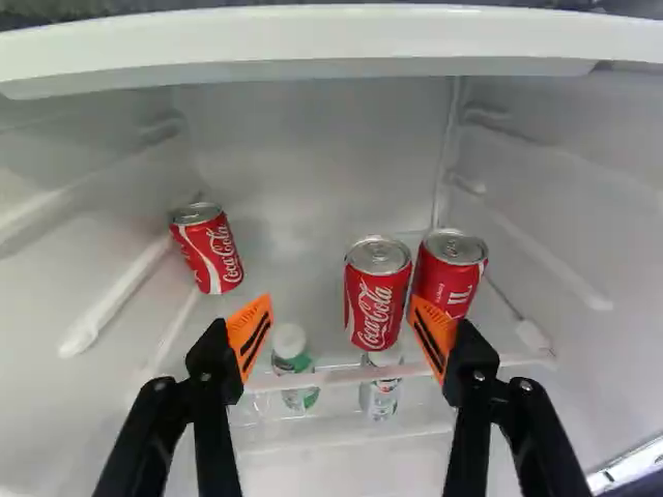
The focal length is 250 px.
Q1. Is pixel (x=212, y=132) more in the foreground than pixel (x=199, y=471)? Reply YES or NO.
A1. NO

Q2. Which is nearer in depth, the white cap located at (x=288, y=340) or the red can located at (x=375, y=295)? Answer in a sentence.
A2. The nearer one is the red can.

Q3. Estimate how far from the lens pixel (x=85, y=327) is. Tell me briefly.
A3. About 17.7 centimeters from the camera.

Q4. If I'm looking through this camera, how far away is pixel (x=552, y=421)? Answer in a sentence.
A4. That's 9.5 centimeters.

